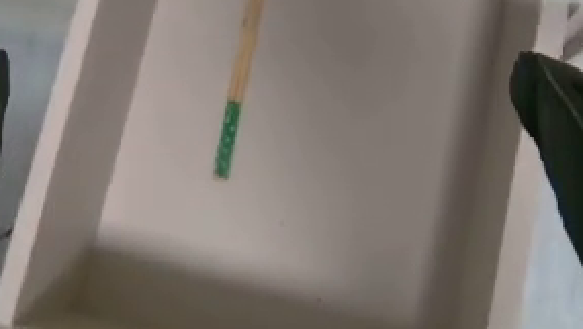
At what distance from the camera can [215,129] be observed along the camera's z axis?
0.596m

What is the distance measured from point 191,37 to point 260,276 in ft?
0.724

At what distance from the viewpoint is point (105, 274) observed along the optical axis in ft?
2.001

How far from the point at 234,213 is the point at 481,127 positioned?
8.70 inches

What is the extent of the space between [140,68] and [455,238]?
308mm

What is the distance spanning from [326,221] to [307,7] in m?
0.188

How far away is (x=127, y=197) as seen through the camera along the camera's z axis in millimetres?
605

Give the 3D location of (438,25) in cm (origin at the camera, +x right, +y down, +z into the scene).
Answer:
(12.4, -12.0, 58.0)

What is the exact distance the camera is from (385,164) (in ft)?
1.921

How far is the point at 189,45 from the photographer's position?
1.951 feet

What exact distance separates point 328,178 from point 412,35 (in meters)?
0.142

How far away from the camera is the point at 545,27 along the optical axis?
0.463 m

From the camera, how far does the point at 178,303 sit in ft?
1.992

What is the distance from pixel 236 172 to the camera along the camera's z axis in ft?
1.957

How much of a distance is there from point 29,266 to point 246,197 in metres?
0.197

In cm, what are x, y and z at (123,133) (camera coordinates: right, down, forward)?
(-15.4, -2.8, 60.3)

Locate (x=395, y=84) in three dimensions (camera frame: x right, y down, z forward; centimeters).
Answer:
(8.8, -6.9, 58.4)

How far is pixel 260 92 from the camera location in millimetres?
592
